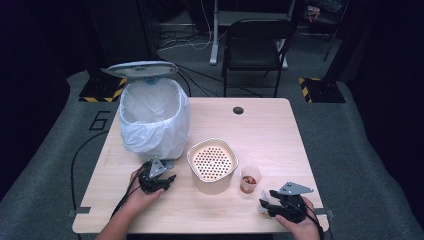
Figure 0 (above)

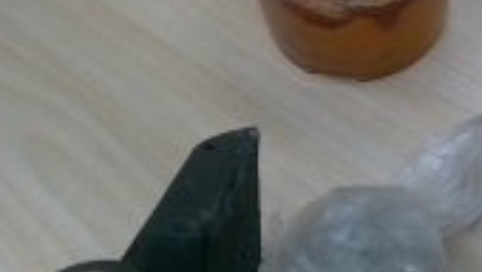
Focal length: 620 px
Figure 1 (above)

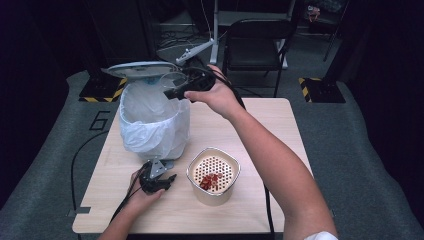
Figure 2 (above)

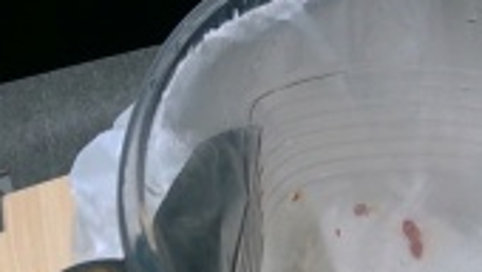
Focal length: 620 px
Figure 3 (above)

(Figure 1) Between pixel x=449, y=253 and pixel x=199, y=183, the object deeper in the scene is pixel x=449, y=253.
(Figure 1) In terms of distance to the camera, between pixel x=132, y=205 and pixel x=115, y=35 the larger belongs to pixel x=115, y=35.
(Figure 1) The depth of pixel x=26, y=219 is 157 mm.
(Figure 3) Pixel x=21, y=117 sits 1465 mm from the camera.
